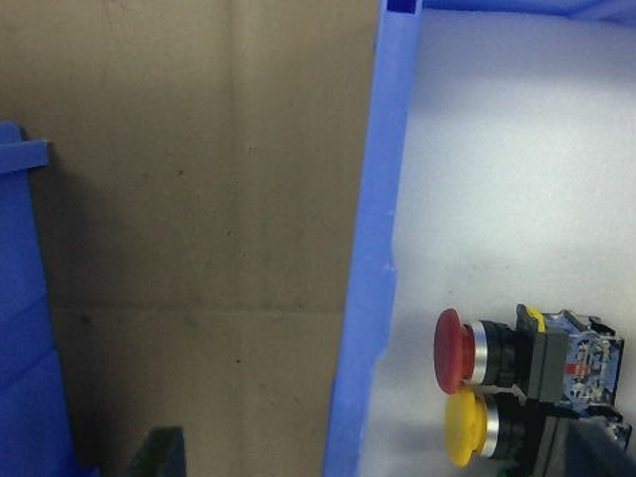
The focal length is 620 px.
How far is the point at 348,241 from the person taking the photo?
0.32 m

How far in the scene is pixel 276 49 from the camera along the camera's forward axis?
0.30 m

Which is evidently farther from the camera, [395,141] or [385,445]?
[385,445]

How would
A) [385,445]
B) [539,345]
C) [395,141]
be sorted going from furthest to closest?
[385,445] → [539,345] → [395,141]

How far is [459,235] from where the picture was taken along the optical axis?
29.8 cm

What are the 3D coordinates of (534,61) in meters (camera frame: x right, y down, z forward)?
(0.099, -0.081, 0.280)

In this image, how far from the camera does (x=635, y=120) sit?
28.3 cm

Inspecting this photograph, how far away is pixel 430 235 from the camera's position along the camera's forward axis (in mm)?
299

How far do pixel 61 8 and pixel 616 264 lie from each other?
0.30 metres

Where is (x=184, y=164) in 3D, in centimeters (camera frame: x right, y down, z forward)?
(-6.9, -3.8, 32.1)

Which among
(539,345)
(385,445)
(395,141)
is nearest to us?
(395,141)

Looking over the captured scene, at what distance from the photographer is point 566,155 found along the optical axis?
0.947 feet

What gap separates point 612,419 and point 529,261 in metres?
0.08

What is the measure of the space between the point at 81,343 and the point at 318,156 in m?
0.17

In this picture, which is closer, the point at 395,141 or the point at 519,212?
the point at 395,141

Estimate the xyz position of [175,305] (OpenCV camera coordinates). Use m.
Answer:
(-0.077, 0.036, 0.338)

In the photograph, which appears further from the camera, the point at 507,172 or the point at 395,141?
the point at 507,172

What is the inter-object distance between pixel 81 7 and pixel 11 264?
0.432 feet

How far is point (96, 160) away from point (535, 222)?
223mm

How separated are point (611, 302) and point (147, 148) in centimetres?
24.4

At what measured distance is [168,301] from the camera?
338 millimetres

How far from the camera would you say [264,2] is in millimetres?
299

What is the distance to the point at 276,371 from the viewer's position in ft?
1.12
